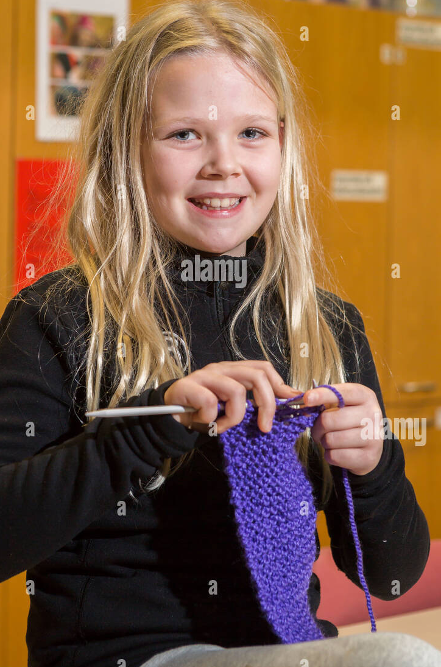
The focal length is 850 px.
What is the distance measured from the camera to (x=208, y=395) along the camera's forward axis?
2.70 ft

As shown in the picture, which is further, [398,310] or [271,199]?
[398,310]

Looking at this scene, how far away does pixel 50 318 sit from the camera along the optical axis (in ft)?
3.33

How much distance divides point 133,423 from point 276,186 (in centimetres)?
41

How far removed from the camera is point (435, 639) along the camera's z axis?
122 centimetres

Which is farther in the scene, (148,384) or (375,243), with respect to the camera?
(375,243)

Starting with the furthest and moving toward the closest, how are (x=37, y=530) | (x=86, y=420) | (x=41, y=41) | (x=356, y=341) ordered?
(x=41, y=41)
(x=356, y=341)
(x=86, y=420)
(x=37, y=530)

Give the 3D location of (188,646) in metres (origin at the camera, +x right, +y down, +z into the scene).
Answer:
(-0.03, 0.33, 0.91)

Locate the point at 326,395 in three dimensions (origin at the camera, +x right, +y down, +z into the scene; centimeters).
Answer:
(11, 6, 90)

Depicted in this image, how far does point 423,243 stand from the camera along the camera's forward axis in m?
2.54

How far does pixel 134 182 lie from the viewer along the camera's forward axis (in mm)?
1080

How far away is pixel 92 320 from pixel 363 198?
1.56m

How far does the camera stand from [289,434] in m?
0.96

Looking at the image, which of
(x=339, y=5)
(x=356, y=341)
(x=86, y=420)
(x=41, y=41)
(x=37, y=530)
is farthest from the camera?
(x=339, y=5)

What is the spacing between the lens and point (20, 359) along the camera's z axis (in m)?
0.98

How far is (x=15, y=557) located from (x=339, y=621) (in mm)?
764

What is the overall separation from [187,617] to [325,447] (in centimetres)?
25

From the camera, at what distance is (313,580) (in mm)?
1138

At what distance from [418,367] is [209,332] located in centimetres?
157

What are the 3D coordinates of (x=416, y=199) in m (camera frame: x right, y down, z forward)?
(0.58, -0.40, 2.52)

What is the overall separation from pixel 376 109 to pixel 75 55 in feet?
2.95

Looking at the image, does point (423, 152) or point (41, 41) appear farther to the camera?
point (423, 152)

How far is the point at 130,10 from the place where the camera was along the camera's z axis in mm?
2082
